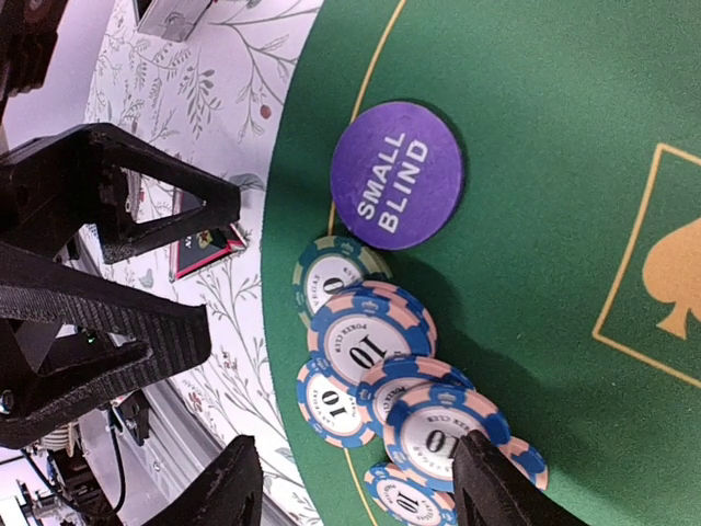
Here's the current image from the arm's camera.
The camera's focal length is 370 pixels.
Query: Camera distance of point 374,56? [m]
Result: Around 0.116 meters
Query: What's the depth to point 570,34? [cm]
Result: Around 7.9 centimeters
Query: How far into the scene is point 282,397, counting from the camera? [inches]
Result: Around 6.3 inches
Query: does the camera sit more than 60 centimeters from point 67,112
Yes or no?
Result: No
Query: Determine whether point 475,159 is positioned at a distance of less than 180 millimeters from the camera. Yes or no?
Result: Yes
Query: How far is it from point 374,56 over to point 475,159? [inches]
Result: Around 2.1 inches
